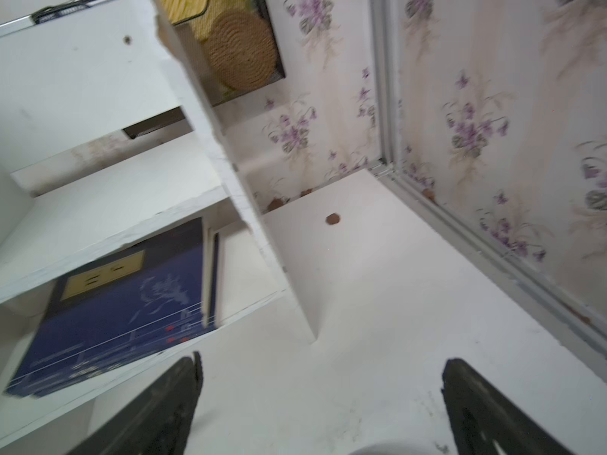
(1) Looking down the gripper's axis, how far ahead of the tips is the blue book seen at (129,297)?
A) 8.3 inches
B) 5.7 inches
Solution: B
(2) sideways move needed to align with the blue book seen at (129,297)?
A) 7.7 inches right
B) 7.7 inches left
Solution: B
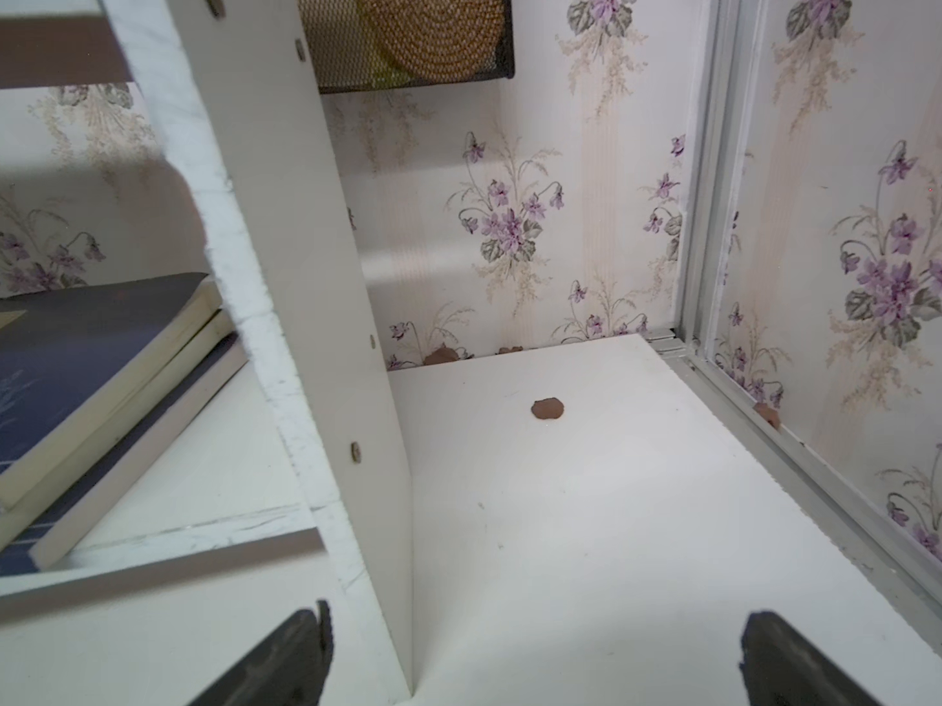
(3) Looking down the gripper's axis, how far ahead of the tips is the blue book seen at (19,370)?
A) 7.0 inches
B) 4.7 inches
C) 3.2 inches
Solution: C
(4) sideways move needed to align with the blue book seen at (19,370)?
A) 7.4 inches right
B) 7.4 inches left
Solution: B
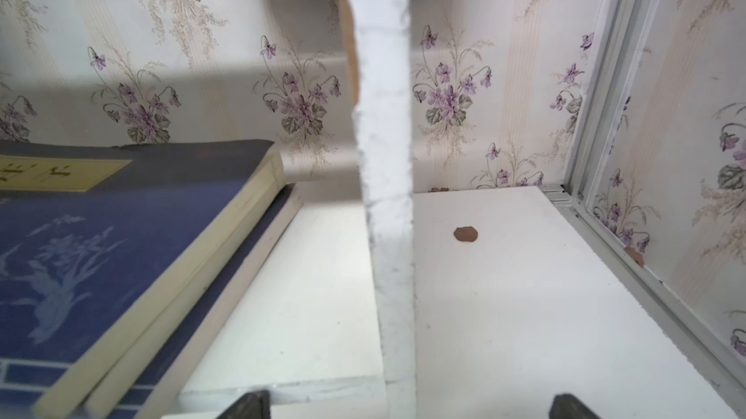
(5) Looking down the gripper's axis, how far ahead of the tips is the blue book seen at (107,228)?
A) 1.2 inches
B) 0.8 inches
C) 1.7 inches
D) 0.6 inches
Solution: C
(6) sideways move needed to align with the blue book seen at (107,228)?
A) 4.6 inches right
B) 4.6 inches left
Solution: B
